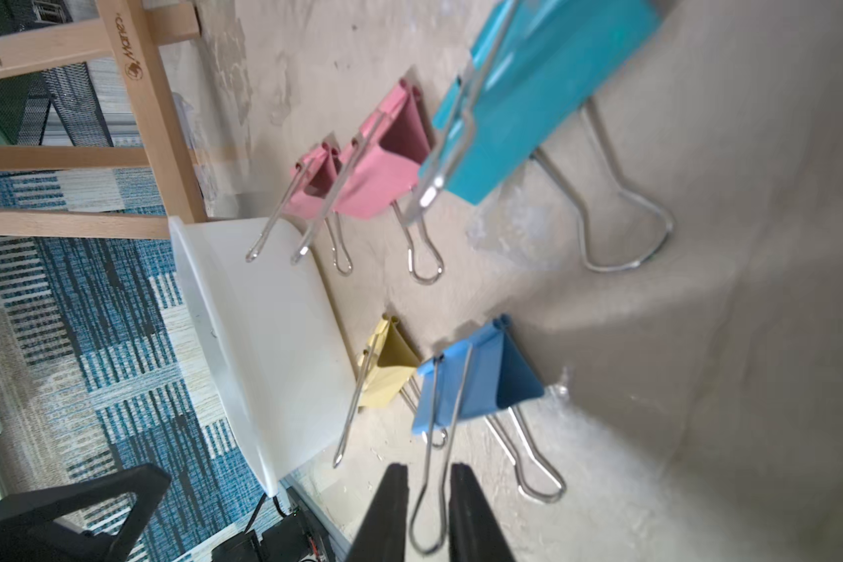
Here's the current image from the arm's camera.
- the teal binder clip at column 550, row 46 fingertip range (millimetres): 101
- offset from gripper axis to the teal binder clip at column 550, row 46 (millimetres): 22 right, 98 up
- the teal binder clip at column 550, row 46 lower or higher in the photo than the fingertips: higher
